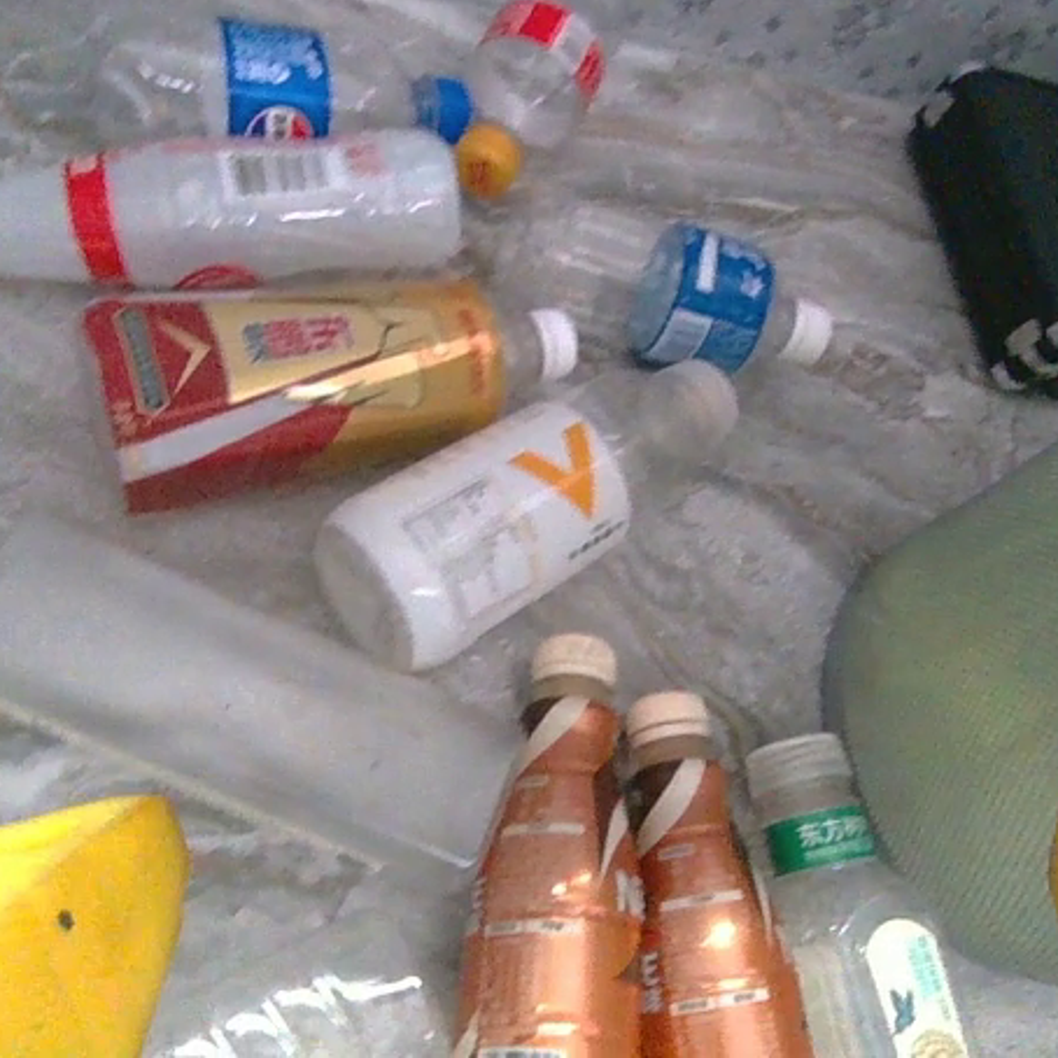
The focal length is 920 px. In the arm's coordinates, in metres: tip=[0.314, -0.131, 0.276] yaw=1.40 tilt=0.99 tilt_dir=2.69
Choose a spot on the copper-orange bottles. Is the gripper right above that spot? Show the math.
Copper-orange bottles: at (544, 896)
Where the gripper would land: (319, 936)
Gap right in the image ~ 0.060 m
Gap up in the image ~ 0.010 m
Image right, in the arm's axes = (cos(yaw), sin(yaw)) = (cos(1.40), sin(1.40)) = (0.170, 0.985)
Image up, in the arm's axes = (-sin(yaw), cos(yaw)) = (-0.985, 0.170)
Move = gap right * image right + gap up * image up = 0.060 * (0.170, 0.985) + 0.010 * (-0.985, 0.170) = (0.000, 0.061) m
Target = tip + move = (0.314, -0.131) + (0.000, 0.061) = (0.314, -0.070) m
Length of the move = sqrt(0.000**2 + 0.061**2) = 0.061 m
Lined up (within 0.02 m)? 0.061 >= 0.02, so no
